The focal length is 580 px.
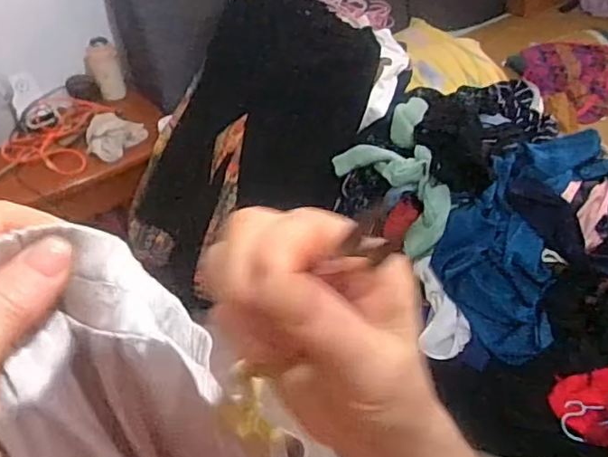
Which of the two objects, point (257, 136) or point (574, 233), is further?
point (257, 136)

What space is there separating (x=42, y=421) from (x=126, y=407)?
0.043 meters

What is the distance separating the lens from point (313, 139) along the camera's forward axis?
1.668 meters

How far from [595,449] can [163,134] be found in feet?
4.317

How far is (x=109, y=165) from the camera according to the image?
1.654 m

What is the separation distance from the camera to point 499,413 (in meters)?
1.255

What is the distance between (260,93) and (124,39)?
42.4 cm

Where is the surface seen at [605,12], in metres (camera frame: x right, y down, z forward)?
(1.256, -0.897, 2.277)

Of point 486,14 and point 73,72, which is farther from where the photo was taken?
point 486,14

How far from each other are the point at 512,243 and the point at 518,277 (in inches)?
3.15

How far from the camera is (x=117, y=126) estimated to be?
1.650m

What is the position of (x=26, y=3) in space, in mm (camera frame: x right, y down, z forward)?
(-738, -608, 1666)

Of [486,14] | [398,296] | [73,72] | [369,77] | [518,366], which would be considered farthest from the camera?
[486,14]

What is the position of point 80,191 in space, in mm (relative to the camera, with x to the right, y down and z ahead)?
(-595, -100, 1655)

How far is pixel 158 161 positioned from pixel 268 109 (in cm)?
34.4

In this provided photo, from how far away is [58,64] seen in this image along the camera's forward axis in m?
1.750

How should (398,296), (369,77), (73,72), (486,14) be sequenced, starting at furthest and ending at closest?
(486,14) > (73,72) > (369,77) > (398,296)

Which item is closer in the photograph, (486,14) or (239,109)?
(239,109)

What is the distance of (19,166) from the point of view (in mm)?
1603

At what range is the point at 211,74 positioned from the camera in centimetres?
171.1

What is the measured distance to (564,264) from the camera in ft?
4.274

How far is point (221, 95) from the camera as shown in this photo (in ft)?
5.586

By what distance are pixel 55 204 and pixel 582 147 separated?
4.537 feet
